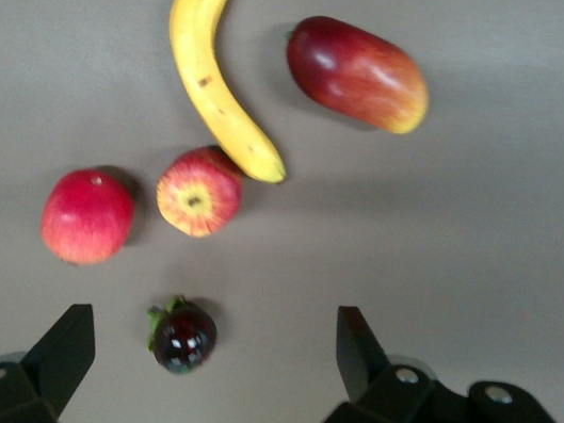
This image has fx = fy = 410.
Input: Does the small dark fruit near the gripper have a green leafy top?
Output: Yes, it has a green leafy top.
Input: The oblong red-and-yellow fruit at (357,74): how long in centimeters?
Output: About 11.8 cm.
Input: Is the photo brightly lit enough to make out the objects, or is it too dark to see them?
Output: It is lit well enough to make out the objects clearly.
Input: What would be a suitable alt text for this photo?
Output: A banana, two red apples, a mango-like fruit and a small dark fruit lie on a plain grey surface in front of black gripper fingers.
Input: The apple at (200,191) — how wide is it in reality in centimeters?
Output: About 6.5 cm.
